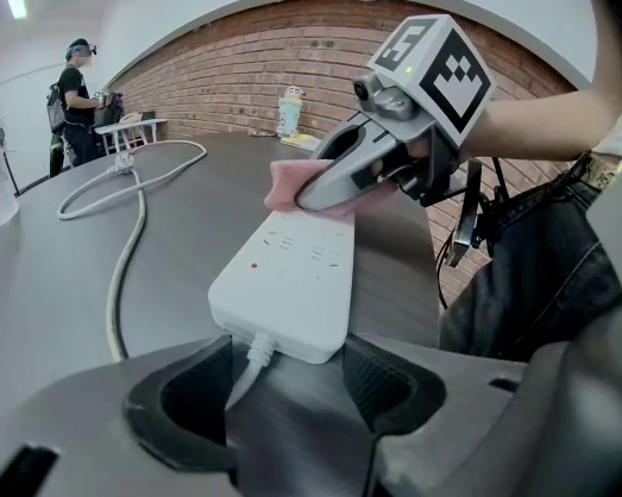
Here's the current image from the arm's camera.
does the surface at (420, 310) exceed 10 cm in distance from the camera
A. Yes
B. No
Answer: A.
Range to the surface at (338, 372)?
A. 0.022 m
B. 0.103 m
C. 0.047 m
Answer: B.
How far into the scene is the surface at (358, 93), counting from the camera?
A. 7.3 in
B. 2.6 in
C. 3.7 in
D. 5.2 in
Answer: D.
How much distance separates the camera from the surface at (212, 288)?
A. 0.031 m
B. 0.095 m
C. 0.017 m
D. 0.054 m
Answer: B.
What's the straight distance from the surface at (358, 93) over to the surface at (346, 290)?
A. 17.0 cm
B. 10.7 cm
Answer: A.
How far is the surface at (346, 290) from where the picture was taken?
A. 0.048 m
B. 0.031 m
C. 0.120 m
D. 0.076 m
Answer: C.
